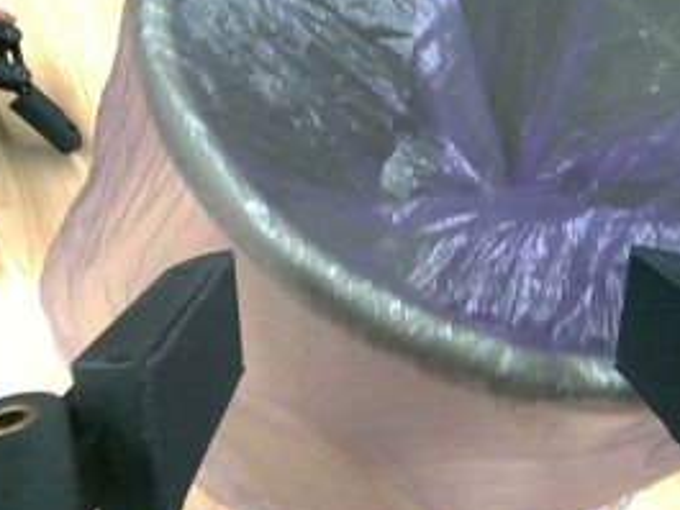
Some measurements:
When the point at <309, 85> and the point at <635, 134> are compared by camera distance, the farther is the point at <635, 134>.
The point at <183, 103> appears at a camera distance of 124 mm.
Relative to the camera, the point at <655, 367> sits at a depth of 85 mm.
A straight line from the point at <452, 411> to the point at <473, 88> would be 121 mm long.
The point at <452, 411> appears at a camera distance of 125 mm.
